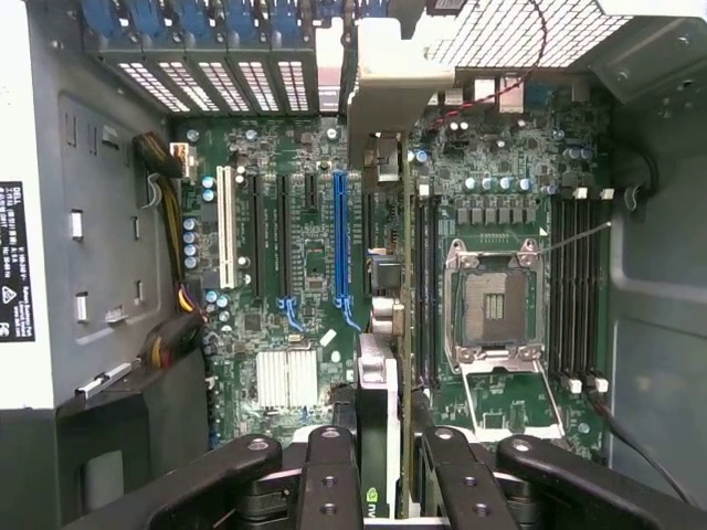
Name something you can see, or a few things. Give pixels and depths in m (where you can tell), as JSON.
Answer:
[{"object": "motherboard", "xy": [299, 221], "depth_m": 0.322}, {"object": "pale bracket", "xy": [392, 66]}, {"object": "CPU socket", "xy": [486, 299], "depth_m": 0.331}, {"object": "gpu", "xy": [378, 387], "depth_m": 0.126}, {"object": "slot covers", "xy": [211, 77], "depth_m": 0.242}]

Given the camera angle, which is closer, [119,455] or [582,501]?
[582,501]

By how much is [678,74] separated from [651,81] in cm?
1.7

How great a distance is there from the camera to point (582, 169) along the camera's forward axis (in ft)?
1.080

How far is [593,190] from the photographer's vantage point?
313 millimetres

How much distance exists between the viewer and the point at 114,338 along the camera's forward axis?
0.758 feet

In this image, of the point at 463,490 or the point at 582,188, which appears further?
the point at 582,188

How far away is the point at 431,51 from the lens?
260 mm

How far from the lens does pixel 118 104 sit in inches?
9.44

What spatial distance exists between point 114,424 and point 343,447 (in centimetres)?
15.0

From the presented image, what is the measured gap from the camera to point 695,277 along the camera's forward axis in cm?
25.8

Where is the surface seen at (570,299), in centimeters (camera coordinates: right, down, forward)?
(16.8, 2.3, 33.3)

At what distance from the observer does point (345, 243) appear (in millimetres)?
321

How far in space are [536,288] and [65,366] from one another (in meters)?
0.305

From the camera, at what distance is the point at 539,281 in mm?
333

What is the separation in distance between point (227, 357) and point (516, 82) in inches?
11.16

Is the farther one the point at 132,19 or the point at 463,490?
the point at 132,19

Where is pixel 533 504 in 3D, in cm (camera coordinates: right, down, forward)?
(3.9, 5.1, 9.4)
